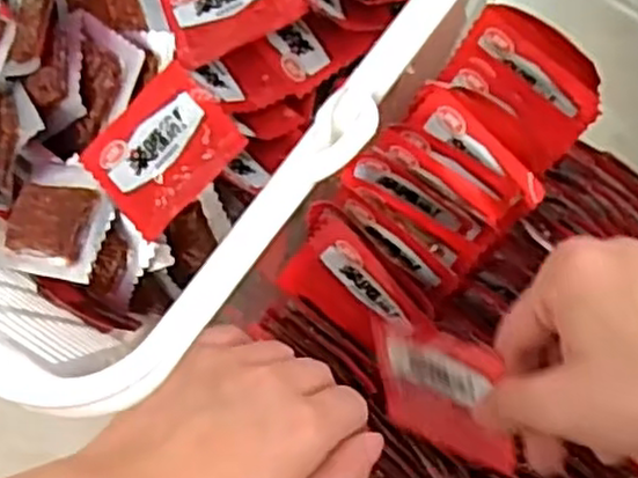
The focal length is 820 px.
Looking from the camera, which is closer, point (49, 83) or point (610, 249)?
point (610, 249)

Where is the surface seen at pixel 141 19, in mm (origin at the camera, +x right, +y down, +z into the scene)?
(-95, -117, 436)

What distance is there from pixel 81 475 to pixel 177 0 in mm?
284

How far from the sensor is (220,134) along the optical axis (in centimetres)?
39.1

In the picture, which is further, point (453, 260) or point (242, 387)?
point (453, 260)

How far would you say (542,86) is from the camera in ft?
1.362

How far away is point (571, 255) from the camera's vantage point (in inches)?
11.62

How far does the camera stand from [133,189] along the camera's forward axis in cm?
39.8

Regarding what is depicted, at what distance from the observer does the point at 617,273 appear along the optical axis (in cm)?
28.4

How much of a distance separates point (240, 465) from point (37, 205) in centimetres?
19.4

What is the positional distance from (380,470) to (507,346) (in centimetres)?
12.5

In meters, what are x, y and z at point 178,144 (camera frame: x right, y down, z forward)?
(-0.068, -0.046, 0.394)

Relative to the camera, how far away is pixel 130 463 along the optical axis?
0.858 ft

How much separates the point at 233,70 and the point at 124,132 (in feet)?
0.244

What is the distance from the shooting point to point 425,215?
400 millimetres

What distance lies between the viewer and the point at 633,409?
264 millimetres

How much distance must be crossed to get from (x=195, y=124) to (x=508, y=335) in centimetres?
17.6

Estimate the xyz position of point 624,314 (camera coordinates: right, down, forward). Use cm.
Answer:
(9.6, 2.5, 27.2)

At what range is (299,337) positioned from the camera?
0.426 meters

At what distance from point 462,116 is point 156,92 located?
0.147 meters

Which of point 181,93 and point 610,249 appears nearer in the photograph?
point 610,249
